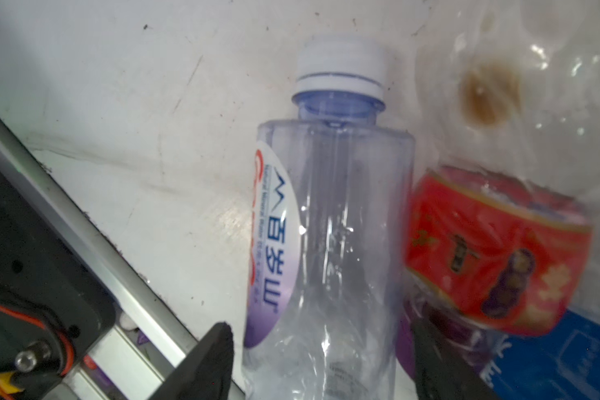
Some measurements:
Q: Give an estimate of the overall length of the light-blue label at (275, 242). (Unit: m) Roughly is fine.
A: About 0.05 m.
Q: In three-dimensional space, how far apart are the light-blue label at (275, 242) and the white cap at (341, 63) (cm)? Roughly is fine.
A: The distance is about 5 cm.
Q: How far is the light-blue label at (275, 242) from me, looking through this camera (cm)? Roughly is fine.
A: It's roughly 8 cm from the lens.
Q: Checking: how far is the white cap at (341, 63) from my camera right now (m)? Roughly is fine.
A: Roughly 0.08 m.
